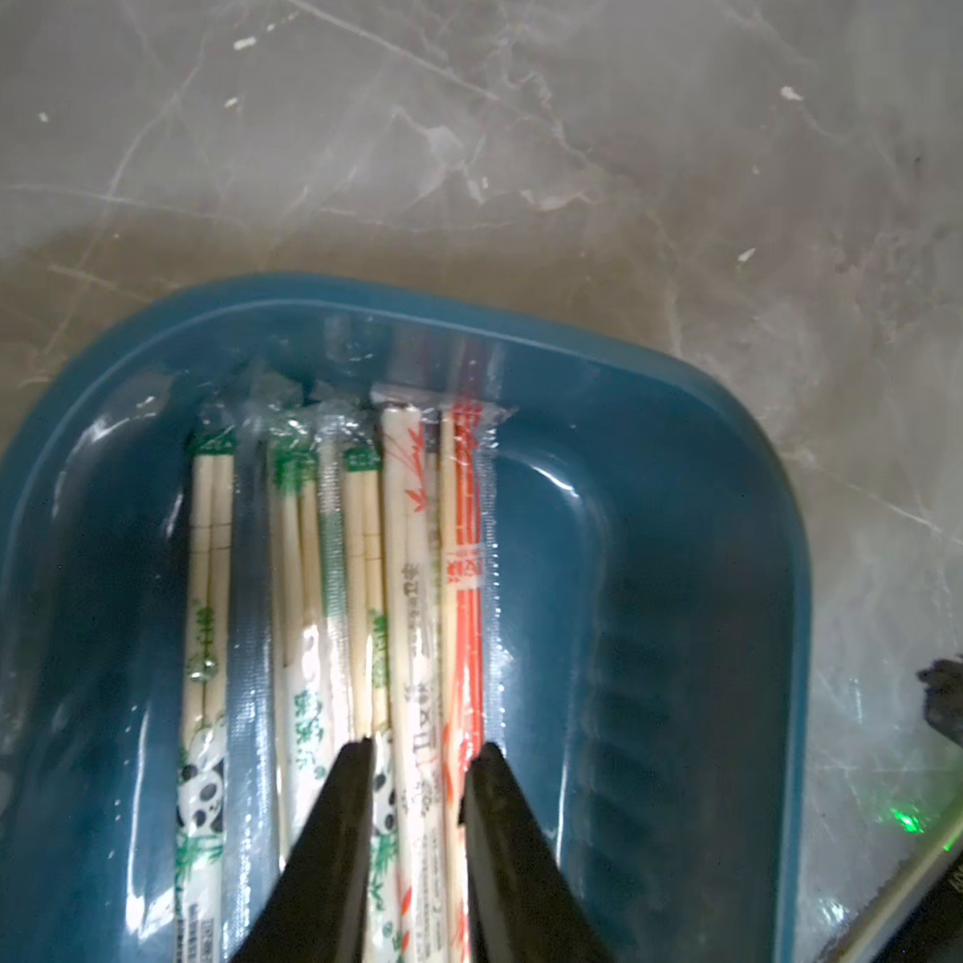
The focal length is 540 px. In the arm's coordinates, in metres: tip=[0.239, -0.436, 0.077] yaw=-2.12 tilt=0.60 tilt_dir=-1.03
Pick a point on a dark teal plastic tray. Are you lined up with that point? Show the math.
Dark teal plastic tray: at (650, 676)
Spot straight below the gripper: (356, 687)
Error right in the picture ≈ 0.083 m
Error up in the picture ≈ -0.003 m
Picture right, in the arm's axes = (cos(yaw), sin(yaw)) = (cos(-2.12), sin(-2.12)) = (-0.522, -0.853)
Picture up, in the arm's axes = (-sin(yaw), cos(yaw)) = (0.853, -0.522)
Move = error right * picture right + error up * picture up = 0.083 * (-0.522, -0.853) + (-0.003) * (0.853, -0.522) = (-0.046, -0.069) m
New position = tip + move = (0.239, -0.436) + (-0.046, -0.069) = (0.193, -0.505) m
Distance to move = sqrt((-0.046)^2 + (-0.069)^2) = 0.083 m
Lined up (within 0.02 m)? 0.083 >= 0.02, so no
